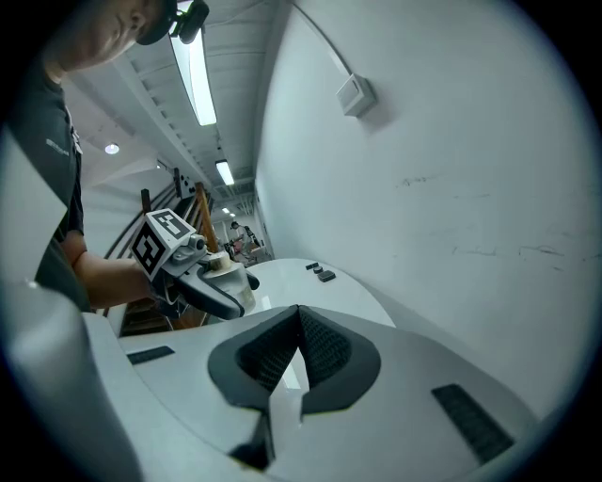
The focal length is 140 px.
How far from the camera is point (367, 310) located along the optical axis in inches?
14.49

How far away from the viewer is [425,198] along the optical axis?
242mm

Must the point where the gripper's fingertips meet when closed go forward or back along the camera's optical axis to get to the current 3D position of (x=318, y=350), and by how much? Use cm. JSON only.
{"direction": "back", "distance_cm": 2.5}

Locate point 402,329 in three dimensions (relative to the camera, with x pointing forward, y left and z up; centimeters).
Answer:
(36.8, -33.1, -29.4)

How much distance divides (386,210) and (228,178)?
3.14 m

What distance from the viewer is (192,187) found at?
445.1cm

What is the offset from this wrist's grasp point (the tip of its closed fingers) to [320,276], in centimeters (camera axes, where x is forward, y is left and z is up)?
(52.4, -9.0, -11.1)

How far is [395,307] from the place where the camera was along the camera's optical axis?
1.278ft

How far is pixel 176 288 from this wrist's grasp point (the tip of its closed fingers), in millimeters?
172

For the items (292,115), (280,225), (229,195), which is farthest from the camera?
(229,195)

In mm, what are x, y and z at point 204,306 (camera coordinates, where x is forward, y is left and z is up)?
(150, 123, -84)

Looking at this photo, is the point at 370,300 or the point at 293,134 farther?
the point at 293,134

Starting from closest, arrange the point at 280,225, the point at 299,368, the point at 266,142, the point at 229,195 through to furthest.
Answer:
the point at 299,368 < the point at 266,142 < the point at 280,225 < the point at 229,195

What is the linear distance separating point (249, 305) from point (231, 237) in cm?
413.9

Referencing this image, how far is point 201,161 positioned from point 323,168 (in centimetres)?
279.7

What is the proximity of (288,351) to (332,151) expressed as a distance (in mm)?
586

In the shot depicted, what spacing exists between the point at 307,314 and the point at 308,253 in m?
0.96

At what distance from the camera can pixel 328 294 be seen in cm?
50.7

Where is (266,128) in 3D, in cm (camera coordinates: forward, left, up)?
(119.1, 35.4, 112.2)

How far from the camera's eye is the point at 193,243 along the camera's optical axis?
190 mm

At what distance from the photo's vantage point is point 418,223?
27.6 cm

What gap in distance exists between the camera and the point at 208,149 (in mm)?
1893

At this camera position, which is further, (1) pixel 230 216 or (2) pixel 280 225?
(1) pixel 230 216

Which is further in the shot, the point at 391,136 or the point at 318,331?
the point at 391,136

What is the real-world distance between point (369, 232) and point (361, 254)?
0.324ft

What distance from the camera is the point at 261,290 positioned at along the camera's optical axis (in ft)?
2.18

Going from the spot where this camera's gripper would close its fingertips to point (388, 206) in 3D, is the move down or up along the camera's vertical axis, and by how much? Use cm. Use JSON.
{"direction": "up", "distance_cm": 14.4}
